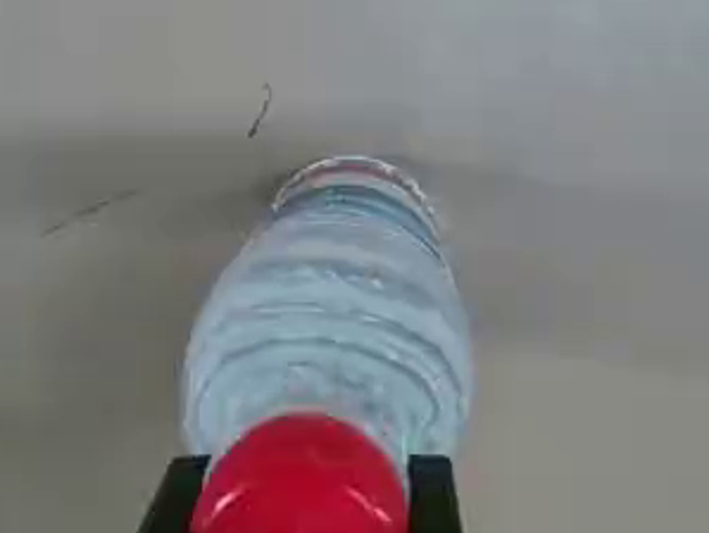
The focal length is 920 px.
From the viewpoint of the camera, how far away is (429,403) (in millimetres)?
183

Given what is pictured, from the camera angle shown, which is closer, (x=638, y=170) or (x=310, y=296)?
(x=310, y=296)

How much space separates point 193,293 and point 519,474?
5.67 inches

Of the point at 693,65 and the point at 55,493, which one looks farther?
the point at 55,493

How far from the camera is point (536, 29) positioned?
1.077ft

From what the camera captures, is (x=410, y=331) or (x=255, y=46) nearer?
(x=410, y=331)

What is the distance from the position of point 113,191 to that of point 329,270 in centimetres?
17.0

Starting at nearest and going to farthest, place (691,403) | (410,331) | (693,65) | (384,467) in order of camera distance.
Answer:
1. (384,467)
2. (410,331)
3. (693,65)
4. (691,403)

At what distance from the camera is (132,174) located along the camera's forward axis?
347 mm

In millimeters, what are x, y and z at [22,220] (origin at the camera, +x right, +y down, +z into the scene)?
(-127, -18, 353)

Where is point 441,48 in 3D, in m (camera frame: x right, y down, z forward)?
(0.032, -0.080, 0.331)

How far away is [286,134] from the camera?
1.118 ft

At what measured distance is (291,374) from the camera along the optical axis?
0.171 m

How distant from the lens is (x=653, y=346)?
35.2cm

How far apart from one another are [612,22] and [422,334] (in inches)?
7.29

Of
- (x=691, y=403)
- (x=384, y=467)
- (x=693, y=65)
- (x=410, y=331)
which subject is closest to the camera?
(x=384, y=467)

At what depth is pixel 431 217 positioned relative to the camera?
1.073 ft

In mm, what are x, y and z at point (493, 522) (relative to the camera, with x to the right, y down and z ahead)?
(54, 99, 370)

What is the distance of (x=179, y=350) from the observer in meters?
0.361

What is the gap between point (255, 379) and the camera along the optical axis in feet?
0.569

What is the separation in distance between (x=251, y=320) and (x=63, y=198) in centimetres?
18.6

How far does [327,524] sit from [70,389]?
0.258 m

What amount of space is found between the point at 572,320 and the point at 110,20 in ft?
0.676
